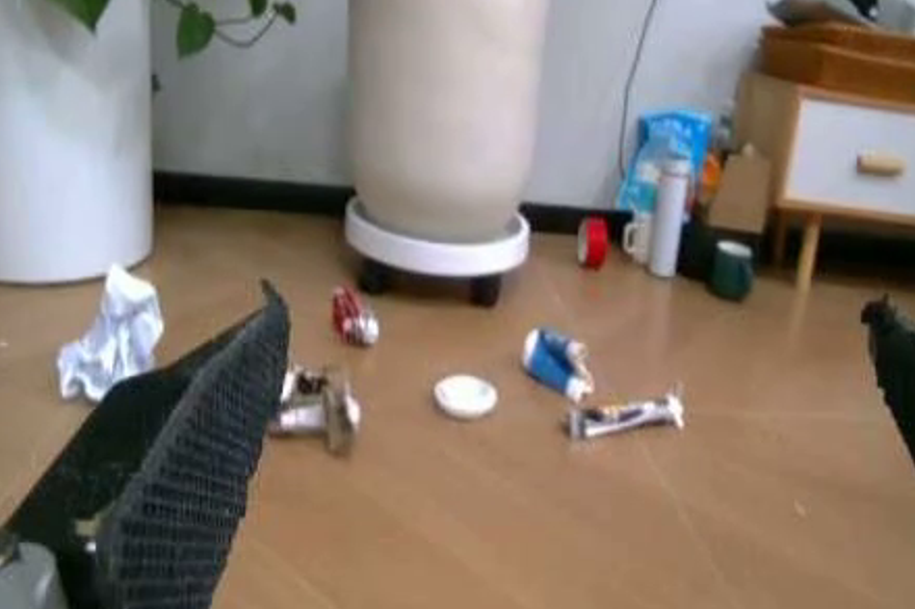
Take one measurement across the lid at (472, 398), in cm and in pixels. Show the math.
Physical size ≈ 9.7 cm
Edge pixels: (433, 398), (498, 398)
Size in pixels = 498 - 433 = 65 px
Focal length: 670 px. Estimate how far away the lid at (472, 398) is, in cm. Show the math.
Depth = focal length × physical size / size in pixels = 670 × 9.7 / 65 = 100.0 cm
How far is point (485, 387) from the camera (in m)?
1.036
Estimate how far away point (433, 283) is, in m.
1.412
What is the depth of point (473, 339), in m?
1.205
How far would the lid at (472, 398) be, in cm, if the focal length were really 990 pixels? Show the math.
Depth = focal length × physical size / size in pixels = 990 × 9.7 / 65 = 147.7 cm
